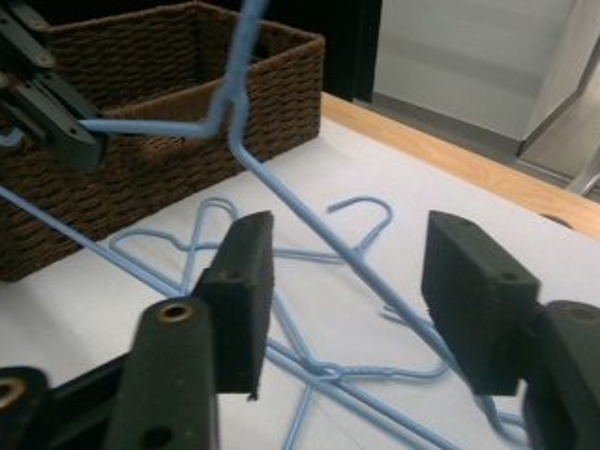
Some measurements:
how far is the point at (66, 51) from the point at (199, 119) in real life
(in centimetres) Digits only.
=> 26.1
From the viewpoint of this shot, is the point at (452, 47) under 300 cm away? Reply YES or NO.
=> YES
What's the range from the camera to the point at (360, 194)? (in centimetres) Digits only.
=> 43.1
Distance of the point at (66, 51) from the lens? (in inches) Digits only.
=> 20.2
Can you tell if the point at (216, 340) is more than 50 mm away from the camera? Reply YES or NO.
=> YES
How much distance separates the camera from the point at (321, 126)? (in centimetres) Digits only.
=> 54.3
